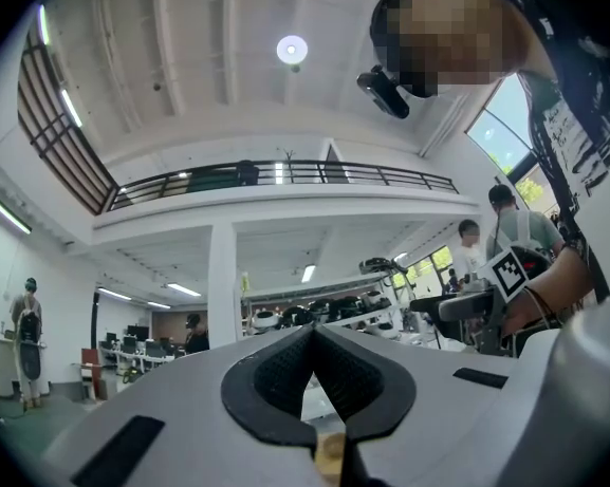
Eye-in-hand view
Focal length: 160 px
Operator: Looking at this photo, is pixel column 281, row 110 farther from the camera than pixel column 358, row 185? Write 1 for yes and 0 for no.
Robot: 1
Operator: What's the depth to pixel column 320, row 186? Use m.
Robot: 2.06 m.
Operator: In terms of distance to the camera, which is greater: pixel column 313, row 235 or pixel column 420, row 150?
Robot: Pixel column 420, row 150.
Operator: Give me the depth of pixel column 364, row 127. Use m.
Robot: 3.83 m.
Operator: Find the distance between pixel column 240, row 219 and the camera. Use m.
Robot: 1.79 m.
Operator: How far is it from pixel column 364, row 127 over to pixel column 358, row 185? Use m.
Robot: 3.11 m.
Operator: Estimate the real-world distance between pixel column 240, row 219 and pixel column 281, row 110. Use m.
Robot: 3.72 m.
